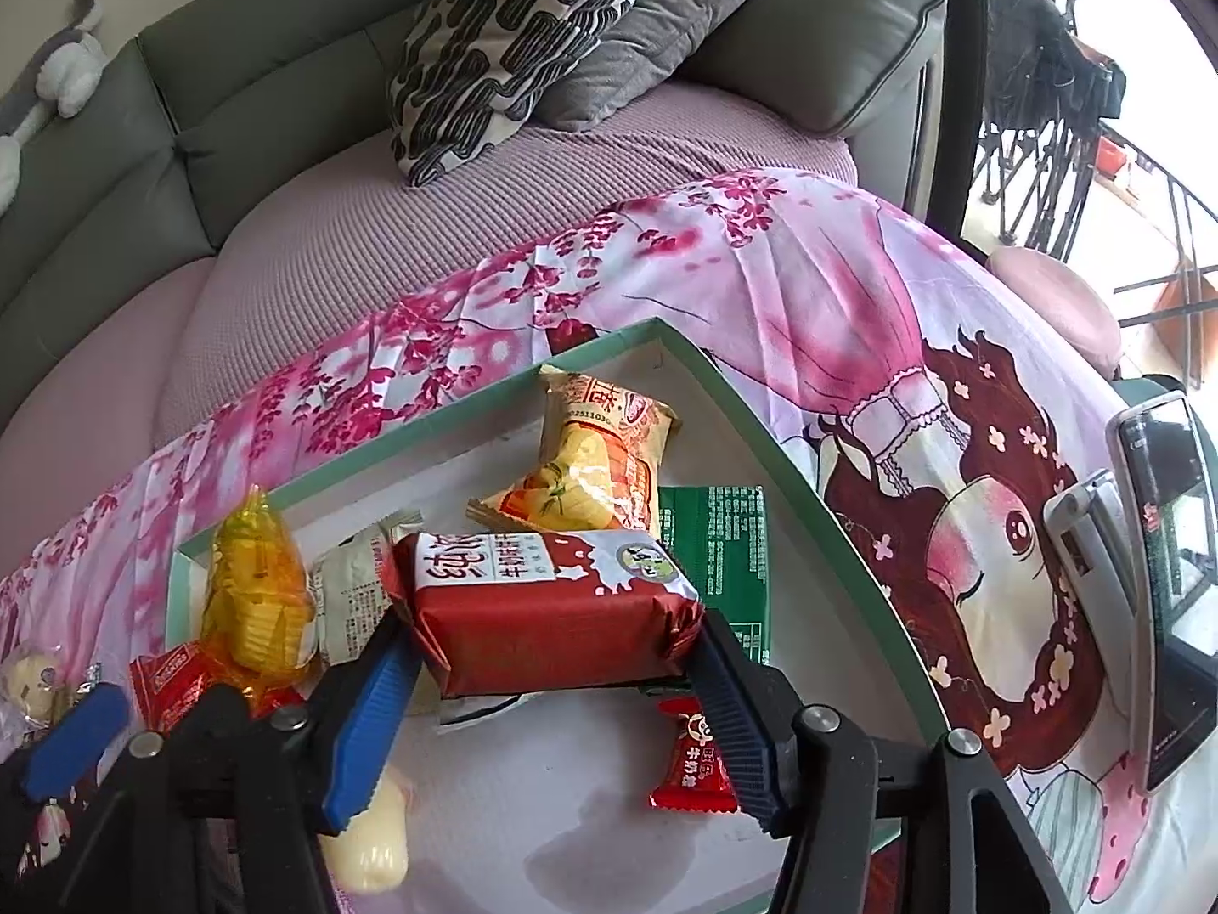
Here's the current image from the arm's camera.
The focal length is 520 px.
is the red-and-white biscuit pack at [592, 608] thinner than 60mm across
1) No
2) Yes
2
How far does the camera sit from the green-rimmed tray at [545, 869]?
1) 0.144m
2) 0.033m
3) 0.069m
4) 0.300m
1
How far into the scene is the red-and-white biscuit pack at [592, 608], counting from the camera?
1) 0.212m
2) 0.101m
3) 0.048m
2
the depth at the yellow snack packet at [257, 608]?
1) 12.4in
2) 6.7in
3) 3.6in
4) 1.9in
2
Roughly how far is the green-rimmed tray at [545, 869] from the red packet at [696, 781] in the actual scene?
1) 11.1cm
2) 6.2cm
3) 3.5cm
2
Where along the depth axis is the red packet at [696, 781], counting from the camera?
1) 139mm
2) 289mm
1
